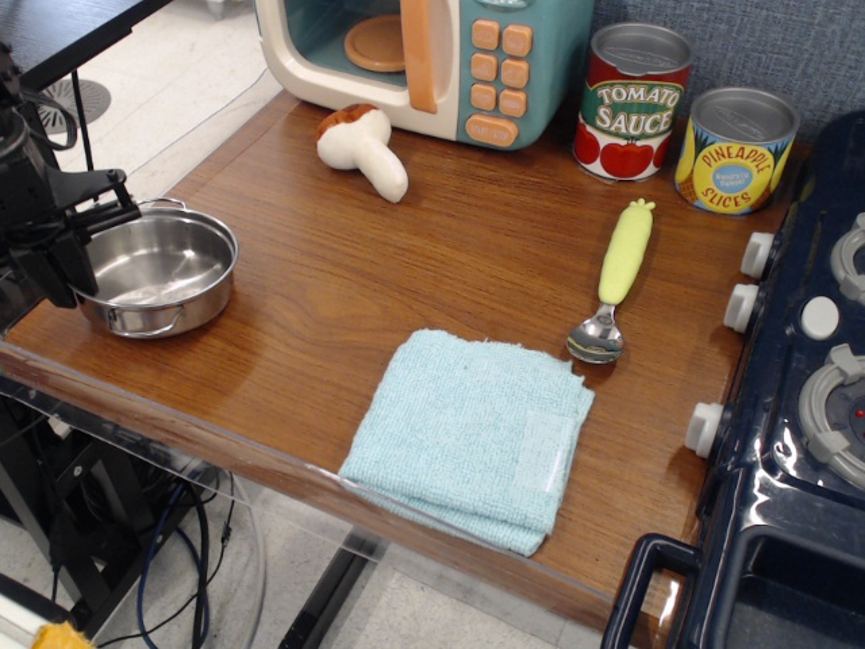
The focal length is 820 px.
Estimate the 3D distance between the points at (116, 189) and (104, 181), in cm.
0.8
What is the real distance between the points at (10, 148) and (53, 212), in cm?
4.6
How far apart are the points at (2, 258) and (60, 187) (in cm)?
4.9
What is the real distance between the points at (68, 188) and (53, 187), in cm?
0.9
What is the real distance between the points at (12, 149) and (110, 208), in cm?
6.8
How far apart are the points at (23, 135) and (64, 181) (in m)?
0.048
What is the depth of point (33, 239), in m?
0.434
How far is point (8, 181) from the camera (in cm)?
39.9
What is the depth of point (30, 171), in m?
0.400
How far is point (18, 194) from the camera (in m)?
0.406
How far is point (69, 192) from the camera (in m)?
0.428
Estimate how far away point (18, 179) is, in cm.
40.0
